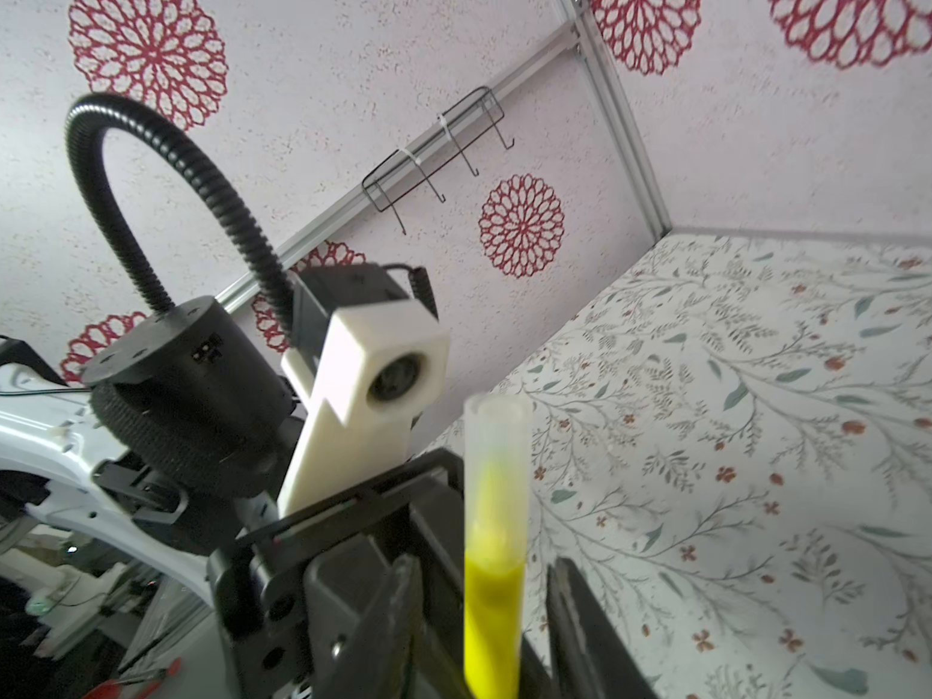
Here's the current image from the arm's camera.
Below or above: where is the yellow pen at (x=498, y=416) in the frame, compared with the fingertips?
The yellow pen at (x=498, y=416) appears above the fingertips in the frame.
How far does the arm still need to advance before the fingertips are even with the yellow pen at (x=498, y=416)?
Looks like 1.4 cm.
